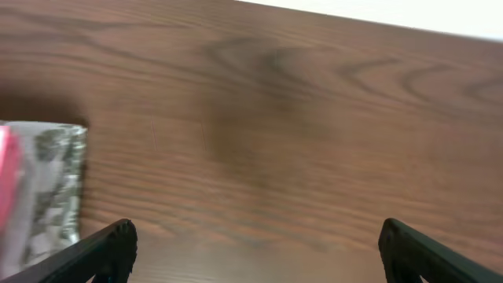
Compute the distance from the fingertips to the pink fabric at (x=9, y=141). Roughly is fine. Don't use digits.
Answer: Twenty-five centimetres.
